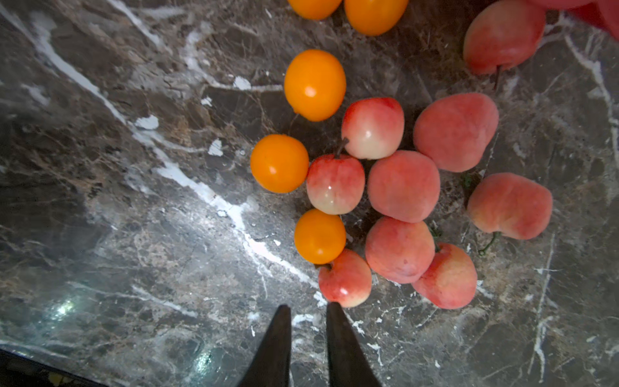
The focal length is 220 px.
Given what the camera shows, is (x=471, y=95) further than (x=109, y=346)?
No

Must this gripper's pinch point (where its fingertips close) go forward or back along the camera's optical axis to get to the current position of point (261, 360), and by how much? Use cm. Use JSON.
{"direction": "back", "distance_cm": 3.0}

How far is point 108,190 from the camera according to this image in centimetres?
13.2

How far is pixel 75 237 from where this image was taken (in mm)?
136

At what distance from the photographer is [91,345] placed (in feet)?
0.51

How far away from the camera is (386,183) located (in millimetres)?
124

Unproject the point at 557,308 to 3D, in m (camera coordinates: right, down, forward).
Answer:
(0.247, 0.108, 0.214)

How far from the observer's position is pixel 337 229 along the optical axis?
130mm

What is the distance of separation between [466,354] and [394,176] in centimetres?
20.9

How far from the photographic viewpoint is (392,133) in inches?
4.54

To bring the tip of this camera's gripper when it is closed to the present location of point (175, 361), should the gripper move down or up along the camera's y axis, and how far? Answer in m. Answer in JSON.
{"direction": "down", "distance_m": 0.071}

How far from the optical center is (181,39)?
119 millimetres

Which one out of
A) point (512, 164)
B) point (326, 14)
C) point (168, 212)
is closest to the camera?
point (326, 14)

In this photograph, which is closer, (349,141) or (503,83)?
(349,141)

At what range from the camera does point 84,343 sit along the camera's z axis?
0.15m

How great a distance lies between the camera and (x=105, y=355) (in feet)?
0.52

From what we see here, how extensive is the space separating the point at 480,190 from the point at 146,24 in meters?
0.23

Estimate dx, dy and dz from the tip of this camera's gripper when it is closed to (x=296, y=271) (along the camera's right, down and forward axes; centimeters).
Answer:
(-0.9, 0.5, 6.8)

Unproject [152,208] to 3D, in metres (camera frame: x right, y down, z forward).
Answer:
(-0.100, 0.010, 0.138)

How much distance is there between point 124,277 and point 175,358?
72mm

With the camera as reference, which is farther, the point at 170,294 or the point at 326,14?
the point at 170,294

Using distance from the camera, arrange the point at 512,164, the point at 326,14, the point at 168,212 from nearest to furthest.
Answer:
1. the point at 326,14
2. the point at 168,212
3. the point at 512,164

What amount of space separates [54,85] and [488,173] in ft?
0.93

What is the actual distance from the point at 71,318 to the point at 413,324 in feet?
0.86

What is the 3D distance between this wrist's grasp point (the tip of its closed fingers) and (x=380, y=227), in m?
0.07

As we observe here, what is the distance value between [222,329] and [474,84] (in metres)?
0.25

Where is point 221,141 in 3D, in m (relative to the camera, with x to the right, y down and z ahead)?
(-0.054, -0.029, 0.134)
